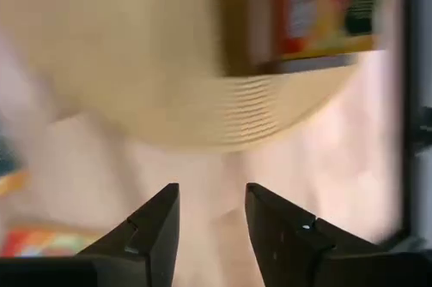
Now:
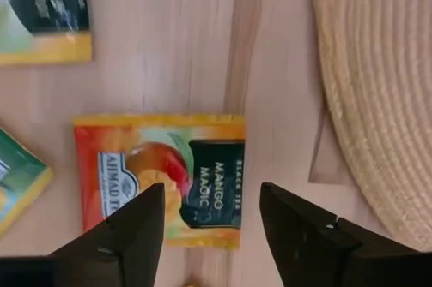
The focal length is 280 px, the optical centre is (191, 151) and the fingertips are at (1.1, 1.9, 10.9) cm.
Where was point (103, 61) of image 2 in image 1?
out of view
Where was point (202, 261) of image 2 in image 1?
[13, 205]
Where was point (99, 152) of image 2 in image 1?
out of view
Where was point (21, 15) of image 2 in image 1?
out of view
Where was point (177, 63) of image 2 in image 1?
out of view
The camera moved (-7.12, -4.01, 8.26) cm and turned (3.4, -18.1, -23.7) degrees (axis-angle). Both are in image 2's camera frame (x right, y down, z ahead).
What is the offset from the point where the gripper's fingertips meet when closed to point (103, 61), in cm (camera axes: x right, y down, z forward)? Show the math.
In image 1: out of view, so can't triangulate
Estimated depth: about 11.8 cm
Right of the camera = (x - centre x) * depth / focal length = (103 - 191) * 11.8 / 280 = -3.7 cm
Down from the camera = (y - centre y) * depth / focal length = (61 - 151) * 11.8 / 280 = -3.8 cm
From the fingertips = (right, down, depth) - fingertips = (-3.7, -3.8, 11.8) - (1.1, 1.9, 10.9) = (-4.8, -5.7, 0.9) cm
Between the fingers? no
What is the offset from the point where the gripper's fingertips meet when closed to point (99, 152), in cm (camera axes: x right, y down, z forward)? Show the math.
In image 1: out of view, so can't triangulate
Estimated depth: about 12.2 cm
Right of the camera = (x - centre x) * depth / focal length = (99 - 191) * 12.2 / 280 = -4.0 cm
Down from the camera = (y - centre y) * depth / focal length = (152 - 151) * 12.2 / 280 = 0.0 cm
From the fingertips = (right, down, depth) - fingertips = (-4.0, 0.0, 12.2) - (1.1, 1.9, 10.9) = (-5.1, -1.9, 1.3) cm
Between the fingers? no
